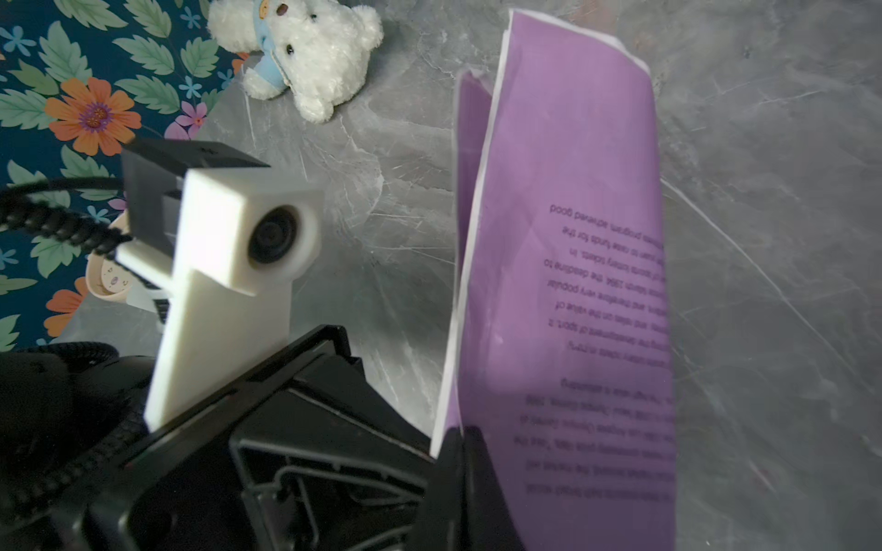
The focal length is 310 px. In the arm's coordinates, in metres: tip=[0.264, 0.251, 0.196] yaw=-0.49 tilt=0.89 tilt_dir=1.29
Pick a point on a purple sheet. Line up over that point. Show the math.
Purple sheet: at (565, 389)
Spot straight below the gripper: (510, 422)
Gap right in the image ≈ 0.034 m
Gap up in the image ≈ 0.015 m
Image right, in the arm's axes = (cos(yaw), sin(yaw)) = (cos(-0.49), sin(-0.49)) = (0.882, -0.471)
Image up, in the arm's axes = (-sin(yaw), cos(yaw)) = (0.471, 0.882)
Move = gap right × image right + gap up × image up = 0.034 × (0.882, -0.471) + 0.015 × (0.471, 0.882) = (0.037, -0.003) m
Goal = tip + move = (0.264, 0.251) + (0.037, -0.003) = (0.301, 0.248) m
Length of the move = √(0.037² + (-0.003)²) = 0.037 m
Lined up before moving (within 0.02 m)? 0.037 ≥ 0.02, so no
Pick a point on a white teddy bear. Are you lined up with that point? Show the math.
White teddy bear: at (317, 39)
Spot straight below the gripper: (510, 422)
Gap right in the image ≈ -0.197 m
Gap up in the image ≈ 0.391 m
Image right, in the arm's axes = (cos(yaw), sin(yaw)) = (cos(-0.49), sin(-0.49)) = (0.882, -0.471)
Image up, in the arm's axes = (-sin(yaw), cos(yaw)) = (0.471, 0.882)
Move = gap right × image right + gap up × image up = -0.197 × (0.882, -0.471) + 0.391 × (0.471, 0.882) = (0.010, 0.438) m
Goal = tip + move = (0.264, 0.251) + (0.010, 0.438) = (0.274, 0.689) m
Length of the move = √(0.010² + 0.438²) = 0.438 m
Lined up (within 0.02 m)? 0.438 ≥ 0.02, so no
